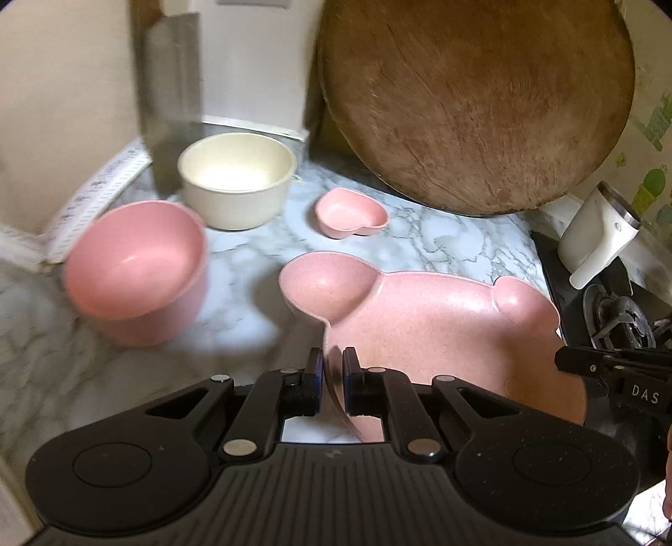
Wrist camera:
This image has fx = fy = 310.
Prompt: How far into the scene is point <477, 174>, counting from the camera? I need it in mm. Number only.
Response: 335

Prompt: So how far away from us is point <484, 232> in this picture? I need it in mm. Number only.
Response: 383

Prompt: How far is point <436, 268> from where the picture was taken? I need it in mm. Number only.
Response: 318

